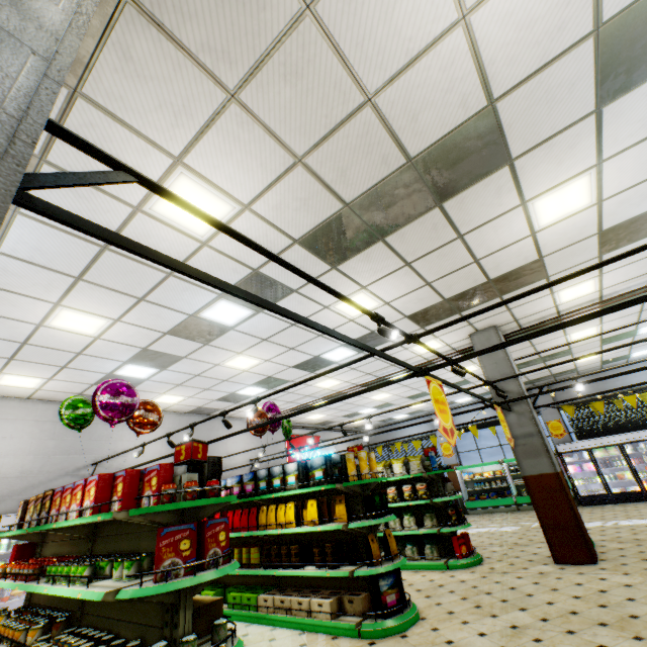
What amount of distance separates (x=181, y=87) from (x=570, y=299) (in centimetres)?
855

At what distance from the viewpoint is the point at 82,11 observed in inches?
50.5

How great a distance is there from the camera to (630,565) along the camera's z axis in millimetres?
5645

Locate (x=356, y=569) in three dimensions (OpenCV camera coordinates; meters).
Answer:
(0.50, 3.77, 4.95)

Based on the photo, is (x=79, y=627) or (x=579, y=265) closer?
(x=79, y=627)

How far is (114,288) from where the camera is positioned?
16.3ft

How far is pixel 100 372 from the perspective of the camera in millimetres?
7633

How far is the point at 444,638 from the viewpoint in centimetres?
410

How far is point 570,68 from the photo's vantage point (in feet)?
9.91

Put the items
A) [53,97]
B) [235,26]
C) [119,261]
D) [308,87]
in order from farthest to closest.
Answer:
[119,261] → [308,87] → [235,26] → [53,97]

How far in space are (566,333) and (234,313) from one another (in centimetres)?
950

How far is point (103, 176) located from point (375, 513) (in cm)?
553

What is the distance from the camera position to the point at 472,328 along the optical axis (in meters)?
8.23

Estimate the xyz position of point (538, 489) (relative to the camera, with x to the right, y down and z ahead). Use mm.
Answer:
(4495, 3480, 6770)

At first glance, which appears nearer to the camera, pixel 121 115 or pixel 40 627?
pixel 121 115

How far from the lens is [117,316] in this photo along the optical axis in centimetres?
567

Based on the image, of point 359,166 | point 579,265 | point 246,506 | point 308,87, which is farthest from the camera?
point 246,506

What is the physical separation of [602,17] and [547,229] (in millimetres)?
2903

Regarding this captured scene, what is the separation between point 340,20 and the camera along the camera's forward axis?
8.18 ft

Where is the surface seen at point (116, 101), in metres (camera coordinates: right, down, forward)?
(-1.77, -1.90, 2.77)

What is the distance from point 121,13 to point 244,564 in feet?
25.4

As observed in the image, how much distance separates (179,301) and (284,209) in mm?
2665

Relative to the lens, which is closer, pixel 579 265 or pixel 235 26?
pixel 235 26
